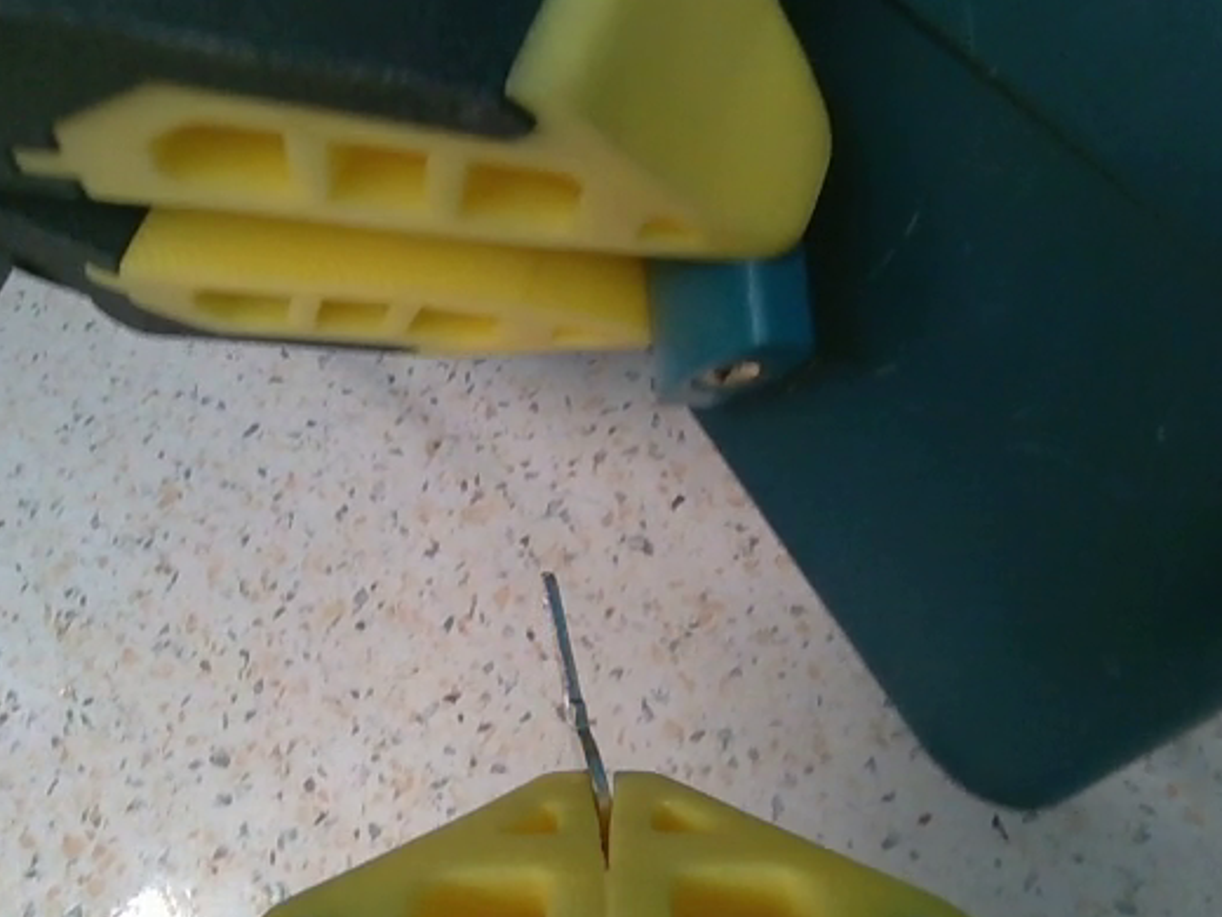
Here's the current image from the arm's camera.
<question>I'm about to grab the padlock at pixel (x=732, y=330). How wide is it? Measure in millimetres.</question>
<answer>17 millimeters</answer>
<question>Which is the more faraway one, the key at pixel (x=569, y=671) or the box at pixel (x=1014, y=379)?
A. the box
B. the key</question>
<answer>B</answer>
